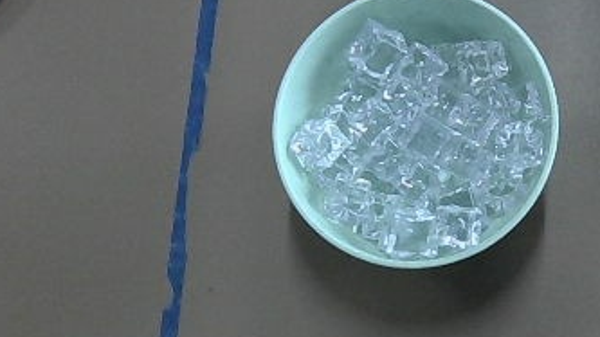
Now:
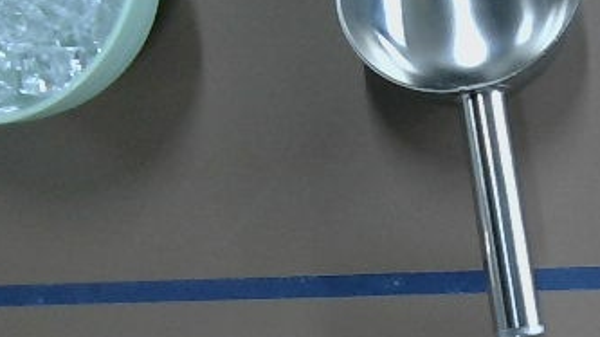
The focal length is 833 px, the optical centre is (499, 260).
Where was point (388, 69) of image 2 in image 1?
out of view
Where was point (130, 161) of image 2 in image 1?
[471, 301]
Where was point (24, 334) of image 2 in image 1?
out of view
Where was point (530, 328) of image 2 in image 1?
out of view
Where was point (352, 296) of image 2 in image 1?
out of view
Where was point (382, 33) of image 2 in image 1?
out of view
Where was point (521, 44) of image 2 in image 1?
out of view
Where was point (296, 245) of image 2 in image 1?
out of view
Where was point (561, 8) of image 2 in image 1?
out of view
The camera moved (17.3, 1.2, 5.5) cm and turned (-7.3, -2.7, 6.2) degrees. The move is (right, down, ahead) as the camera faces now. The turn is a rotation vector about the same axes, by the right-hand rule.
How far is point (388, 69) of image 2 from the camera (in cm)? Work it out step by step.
In image 1: out of view, so can't triangulate
Estimated depth ≈ 32.1 cm
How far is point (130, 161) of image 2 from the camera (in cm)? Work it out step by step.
In image 1: (471, 301)
Lens distortion: small
Corrected for the turn = (471, 301) rotated by (7.3, 2.7, -6.2) degrees = (509, 196)
Disparity in x = 509 - 130 = 379 px
Pixels from centre = 509 - 499 = 10 px
Depth = (focal length × move right - pixels from centre × move ahead) / disparity = (833 × 17.3 - 10 × 5.5) / 379 = (14410.9 - 55) / 379 = 14355.9 / 379 = 37.9 cm
